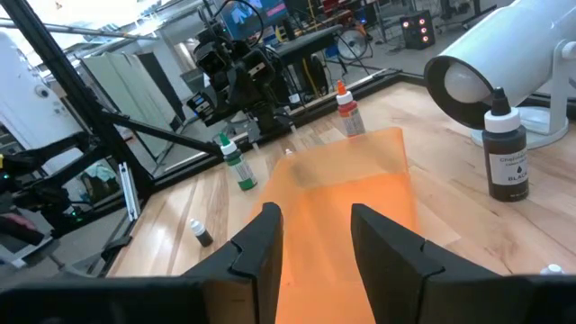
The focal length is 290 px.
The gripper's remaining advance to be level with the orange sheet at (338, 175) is 334 mm.
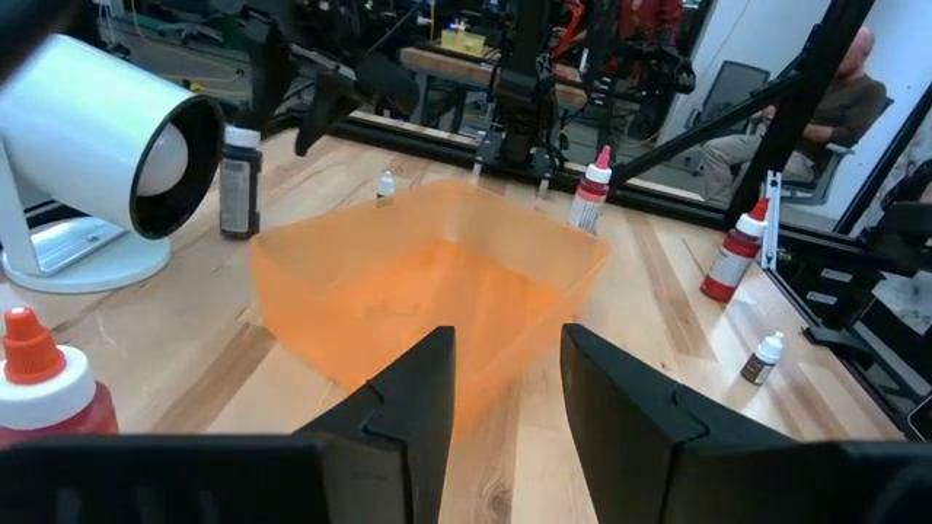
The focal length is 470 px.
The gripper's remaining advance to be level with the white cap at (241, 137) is 311 mm.
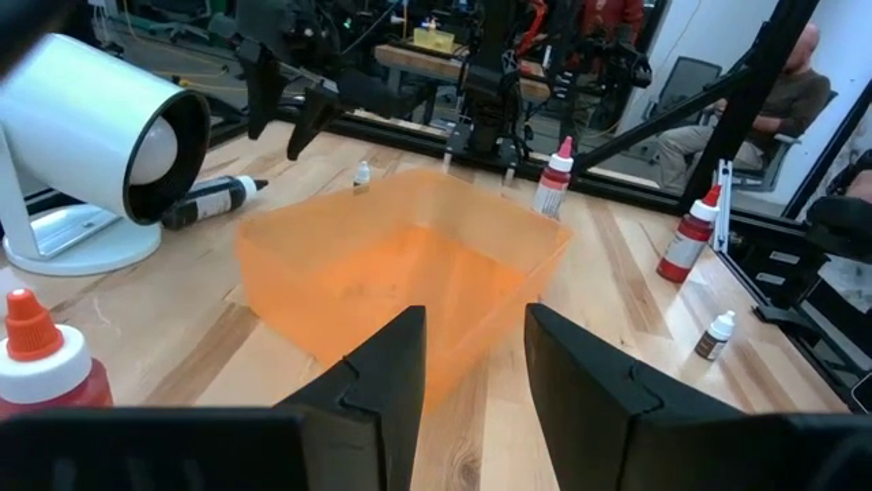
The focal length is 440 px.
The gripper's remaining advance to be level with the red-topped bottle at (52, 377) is 33 mm.
